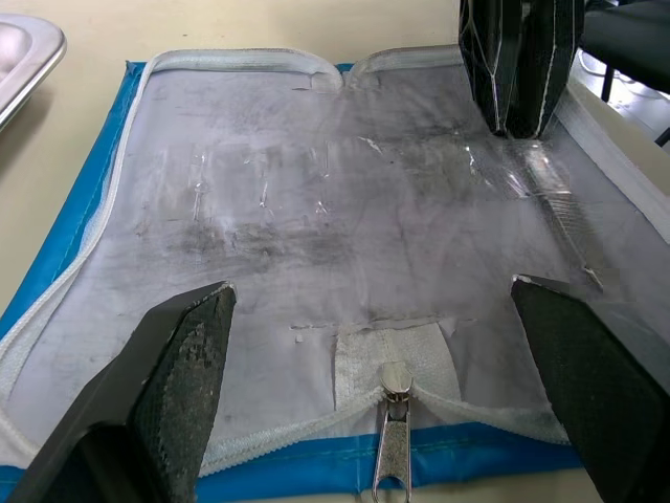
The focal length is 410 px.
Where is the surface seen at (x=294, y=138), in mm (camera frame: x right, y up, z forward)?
(-15, 41, 149)

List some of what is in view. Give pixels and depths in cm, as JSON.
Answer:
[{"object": "blue surgical instrument pack", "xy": [72, 231], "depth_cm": 11.9}]

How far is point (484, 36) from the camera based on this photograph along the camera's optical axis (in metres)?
0.136

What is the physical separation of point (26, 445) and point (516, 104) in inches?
6.61

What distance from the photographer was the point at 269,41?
202mm

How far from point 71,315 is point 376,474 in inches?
3.19

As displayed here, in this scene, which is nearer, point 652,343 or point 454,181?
point 652,343

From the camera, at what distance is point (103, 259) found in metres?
0.113

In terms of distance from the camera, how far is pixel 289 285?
111 millimetres

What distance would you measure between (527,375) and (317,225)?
0.222ft

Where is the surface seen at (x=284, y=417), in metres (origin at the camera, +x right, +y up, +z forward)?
(-0.011, -0.036, 0.088)

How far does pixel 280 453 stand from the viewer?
3.30 inches

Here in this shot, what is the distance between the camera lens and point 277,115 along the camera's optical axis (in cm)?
15.9

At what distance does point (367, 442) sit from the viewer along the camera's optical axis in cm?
8.5

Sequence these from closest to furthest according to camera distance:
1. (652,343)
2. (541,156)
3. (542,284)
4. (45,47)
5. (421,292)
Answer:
(652,343) → (542,284) → (421,292) → (541,156) → (45,47)

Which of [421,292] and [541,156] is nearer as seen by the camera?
[421,292]

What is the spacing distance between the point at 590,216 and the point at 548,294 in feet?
0.175

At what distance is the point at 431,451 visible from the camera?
0.274 ft
